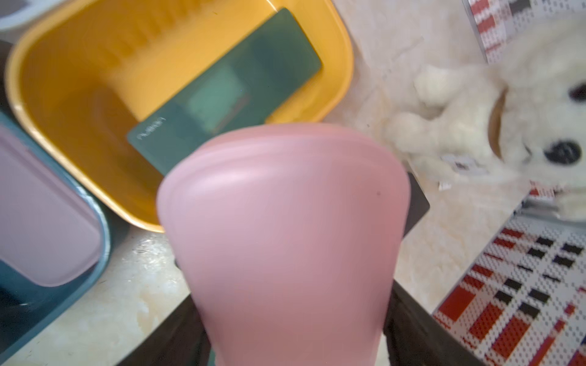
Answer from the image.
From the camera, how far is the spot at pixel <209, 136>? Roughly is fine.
20 centimetres

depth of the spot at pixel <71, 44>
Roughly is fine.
15 centimetres

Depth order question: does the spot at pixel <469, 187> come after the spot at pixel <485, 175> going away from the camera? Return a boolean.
true

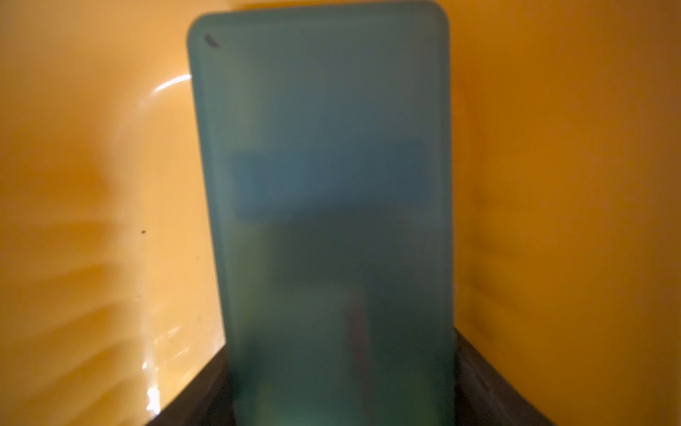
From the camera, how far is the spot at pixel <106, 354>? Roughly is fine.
9 centimetres

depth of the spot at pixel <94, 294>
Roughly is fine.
8 centimetres

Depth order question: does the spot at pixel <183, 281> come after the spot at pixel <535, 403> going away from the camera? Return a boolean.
true

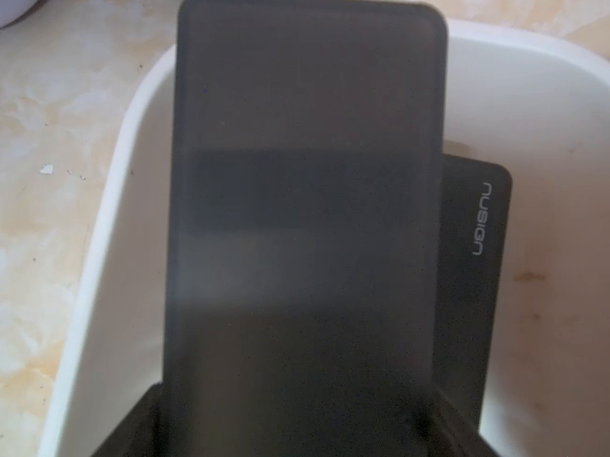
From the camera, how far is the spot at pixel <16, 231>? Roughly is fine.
16 centimetres

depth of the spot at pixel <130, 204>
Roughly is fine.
10 centimetres

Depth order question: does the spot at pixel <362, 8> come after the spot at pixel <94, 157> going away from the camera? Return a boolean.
false

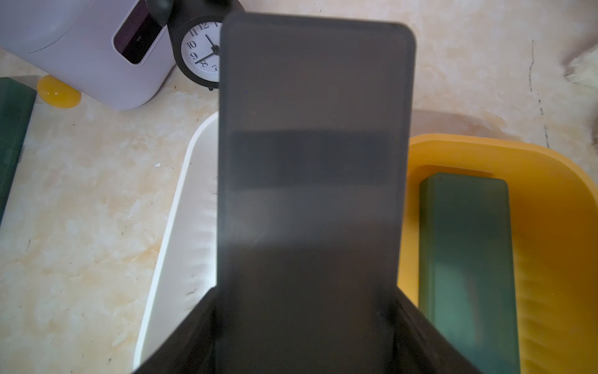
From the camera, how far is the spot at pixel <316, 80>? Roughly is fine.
7 centimetres

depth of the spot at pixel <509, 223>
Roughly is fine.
19 centimetres

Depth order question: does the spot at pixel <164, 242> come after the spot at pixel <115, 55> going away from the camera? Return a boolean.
false

